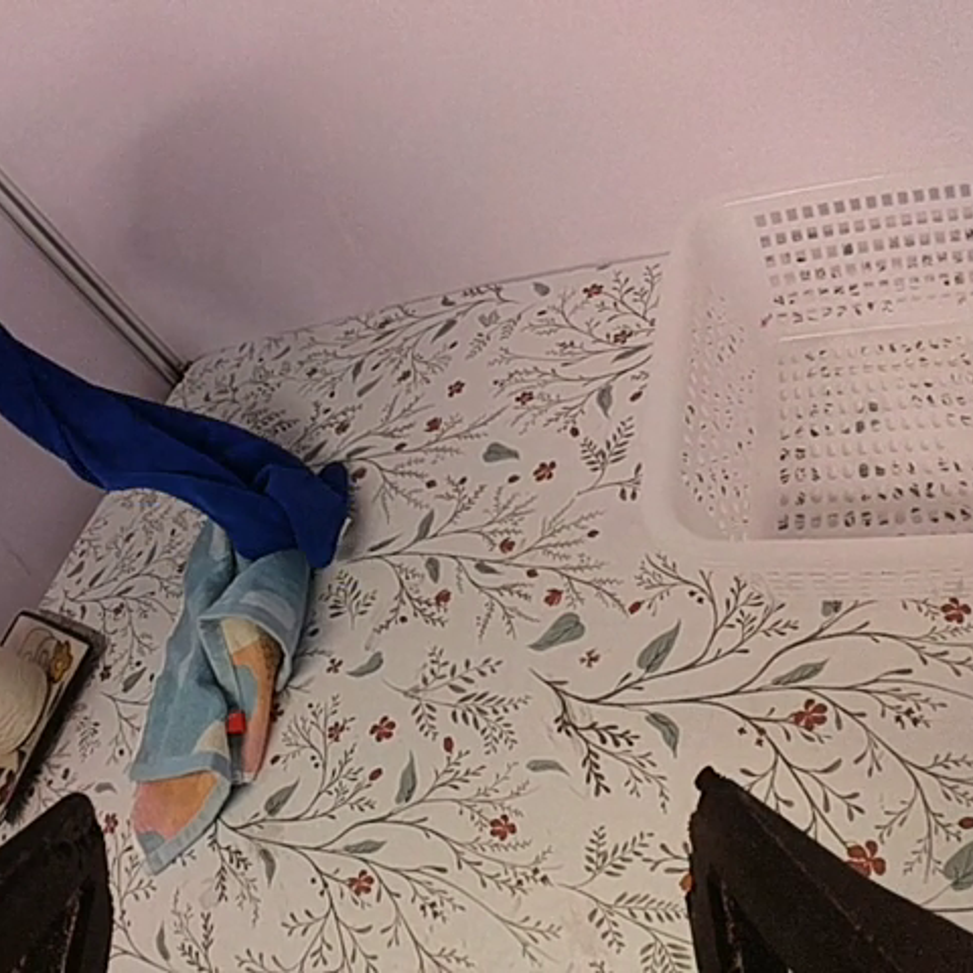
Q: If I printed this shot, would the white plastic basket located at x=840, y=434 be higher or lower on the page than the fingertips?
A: higher
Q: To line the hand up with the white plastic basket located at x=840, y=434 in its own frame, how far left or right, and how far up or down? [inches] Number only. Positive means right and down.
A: [10.2, 1.3]
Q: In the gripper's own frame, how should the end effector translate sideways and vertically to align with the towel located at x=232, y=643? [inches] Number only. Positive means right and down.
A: [-4.4, 8.5]
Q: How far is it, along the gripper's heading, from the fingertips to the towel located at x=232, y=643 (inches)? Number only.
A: 12.4
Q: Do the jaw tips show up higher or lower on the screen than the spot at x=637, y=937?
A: higher
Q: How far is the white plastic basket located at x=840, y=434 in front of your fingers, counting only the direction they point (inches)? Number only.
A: 10.1
